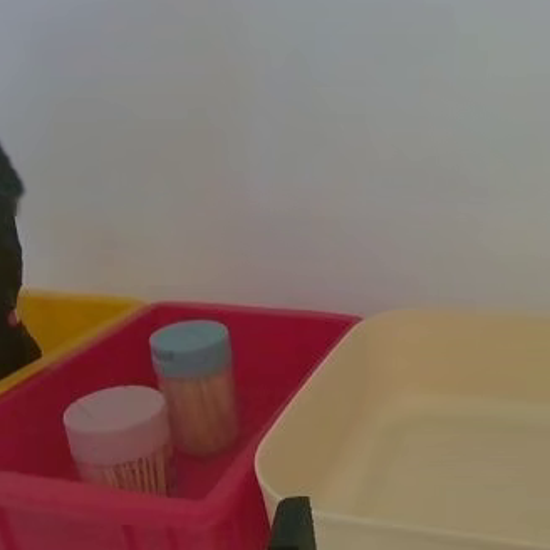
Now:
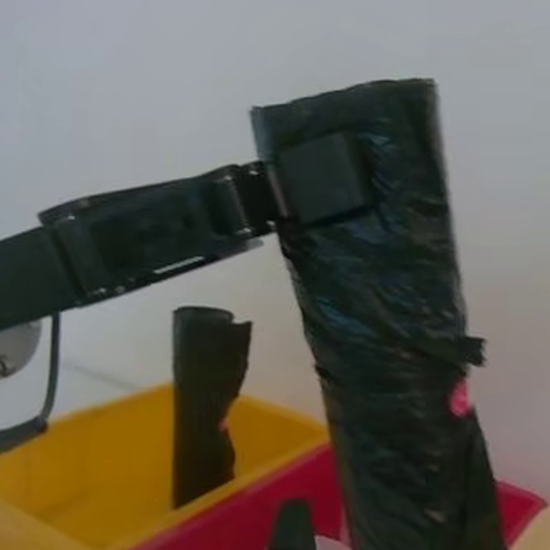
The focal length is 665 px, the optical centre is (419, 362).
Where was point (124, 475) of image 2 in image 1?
out of view
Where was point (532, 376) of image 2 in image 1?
[329, 202]
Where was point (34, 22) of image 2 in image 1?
out of view
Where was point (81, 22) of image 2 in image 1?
out of view
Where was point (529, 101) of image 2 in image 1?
out of view
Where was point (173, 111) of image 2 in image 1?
out of view
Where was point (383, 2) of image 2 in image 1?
out of view
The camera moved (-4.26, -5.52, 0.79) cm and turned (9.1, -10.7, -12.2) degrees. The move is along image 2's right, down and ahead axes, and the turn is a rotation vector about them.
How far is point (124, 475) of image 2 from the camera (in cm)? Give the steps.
In image 1: out of view, so can't triangulate
Estimated depth ≈ 56.4 cm
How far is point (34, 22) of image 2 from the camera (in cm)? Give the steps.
In image 1: out of view, so can't triangulate
Estimated depth ≈ 70.6 cm
